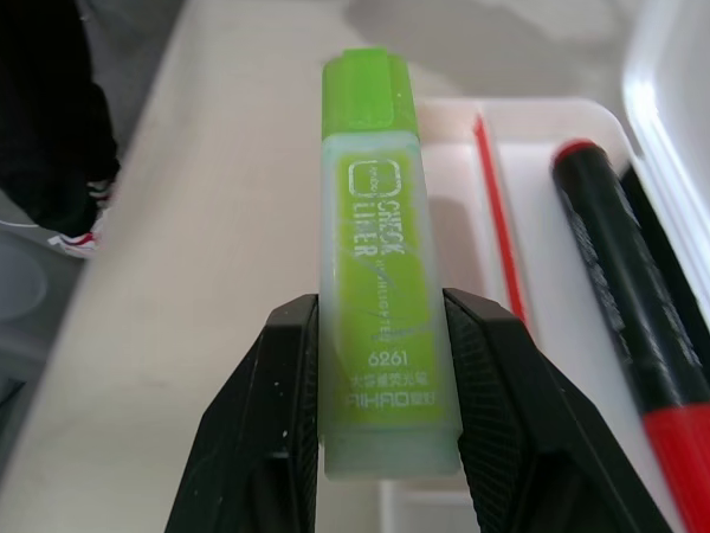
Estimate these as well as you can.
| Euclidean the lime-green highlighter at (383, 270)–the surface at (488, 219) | 8.8 centimeters |
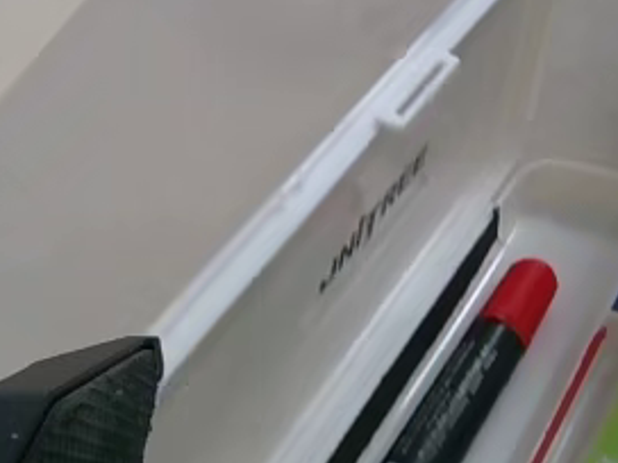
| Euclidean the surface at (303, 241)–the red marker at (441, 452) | 7.1 centimeters |
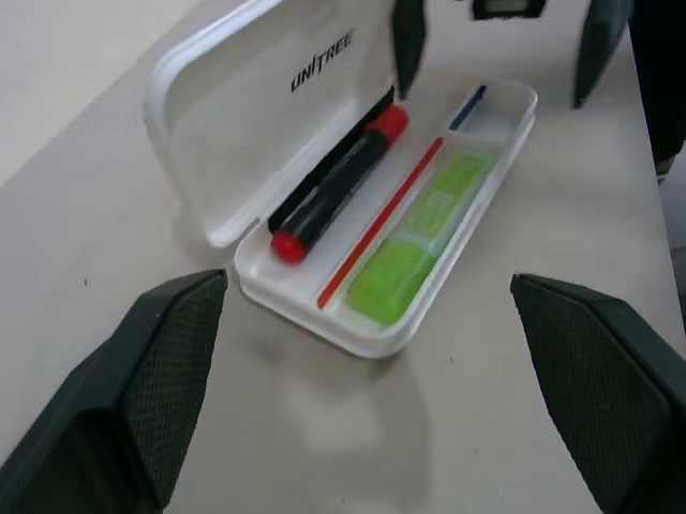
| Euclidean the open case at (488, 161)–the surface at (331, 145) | 8.5 centimeters |
